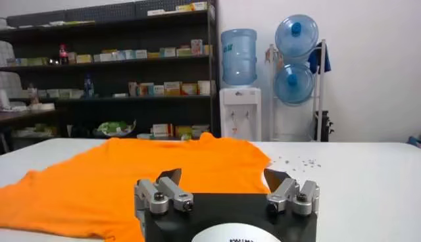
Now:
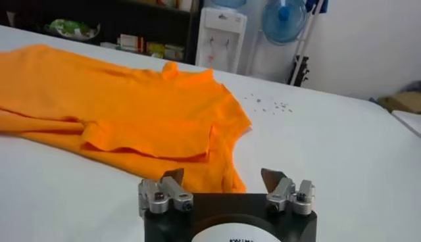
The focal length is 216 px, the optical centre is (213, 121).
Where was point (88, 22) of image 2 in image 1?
[125, 120]
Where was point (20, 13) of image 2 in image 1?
[75, 124]
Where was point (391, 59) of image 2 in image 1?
[414, 96]
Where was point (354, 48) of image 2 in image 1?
[371, 93]
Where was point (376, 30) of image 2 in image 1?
[386, 74]
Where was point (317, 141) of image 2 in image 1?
[353, 190]
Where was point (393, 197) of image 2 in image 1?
out of view
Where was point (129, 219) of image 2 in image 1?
out of view
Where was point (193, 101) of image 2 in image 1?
[229, 172]
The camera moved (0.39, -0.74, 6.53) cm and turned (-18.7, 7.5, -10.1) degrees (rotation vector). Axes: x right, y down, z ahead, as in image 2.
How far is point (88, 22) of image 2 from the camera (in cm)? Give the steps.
Same point in image 1: (125, 120)
Lens distortion: small
Without the rotation = (125, 120) rotated by (18.7, -7.5, 10.1) degrees = (90, 23)
Parallax in x = 90 − 88 = 2 px, too small to triangulate
Estimated depth ≈ 178.9 cm
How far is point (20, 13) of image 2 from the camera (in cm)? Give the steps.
Same point in image 1: (75, 124)
Lens distortion: small
Without the rotation = (75, 124) rotated by (18.7, -7.5, 10.1) degrees = (27, 15)
Parallax in x = 27 − 20 = 7 px, too small to triangulate
Estimated depth ≈ 175.8 cm
